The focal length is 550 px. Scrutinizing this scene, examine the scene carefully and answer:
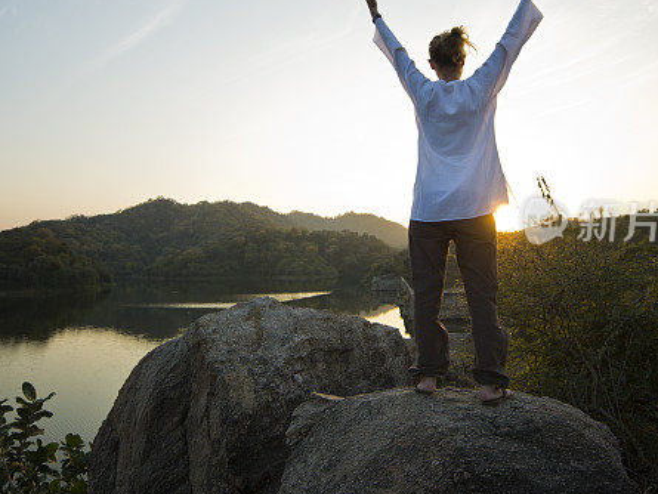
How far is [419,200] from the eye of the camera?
3875 mm

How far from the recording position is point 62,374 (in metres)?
25.2

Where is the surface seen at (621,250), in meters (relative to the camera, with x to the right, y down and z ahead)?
(2.86, 0.02, 5.87)

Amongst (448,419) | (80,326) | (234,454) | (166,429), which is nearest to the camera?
(448,419)

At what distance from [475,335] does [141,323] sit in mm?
44045

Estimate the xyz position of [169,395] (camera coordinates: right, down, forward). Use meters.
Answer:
(-1.38, 1.26, 4.58)

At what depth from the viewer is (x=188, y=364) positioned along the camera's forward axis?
4.62m

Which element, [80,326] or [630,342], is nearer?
[630,342]

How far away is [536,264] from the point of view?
227 inches

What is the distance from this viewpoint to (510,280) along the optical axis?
19.2 ft

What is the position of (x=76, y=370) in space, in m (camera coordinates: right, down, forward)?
(-12.68, 6.17, 26.23)

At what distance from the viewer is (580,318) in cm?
528

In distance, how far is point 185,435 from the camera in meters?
4.46

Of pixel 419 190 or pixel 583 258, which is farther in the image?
pixel 583 258

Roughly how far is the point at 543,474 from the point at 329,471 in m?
1.09

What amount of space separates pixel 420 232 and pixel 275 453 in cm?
186

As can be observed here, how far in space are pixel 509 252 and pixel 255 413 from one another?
3391mm

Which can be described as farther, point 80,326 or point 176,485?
point 80,326

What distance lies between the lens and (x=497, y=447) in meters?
2.94

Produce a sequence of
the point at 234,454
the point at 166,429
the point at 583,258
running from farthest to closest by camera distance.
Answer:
1. the point at 583,258
2. the point at 166,429
3. the point at 234,454

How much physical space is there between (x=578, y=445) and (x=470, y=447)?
2.09 feet

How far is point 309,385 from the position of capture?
4.31 meters

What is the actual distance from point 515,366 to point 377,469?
324cm
